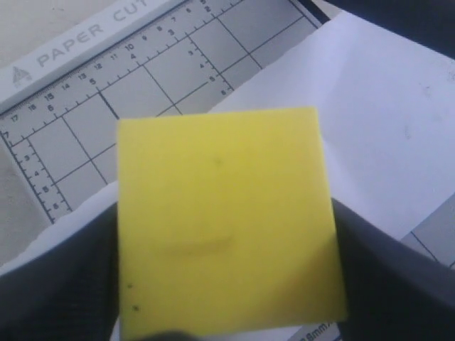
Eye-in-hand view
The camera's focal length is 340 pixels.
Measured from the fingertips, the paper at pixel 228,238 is 3.0 cm away.
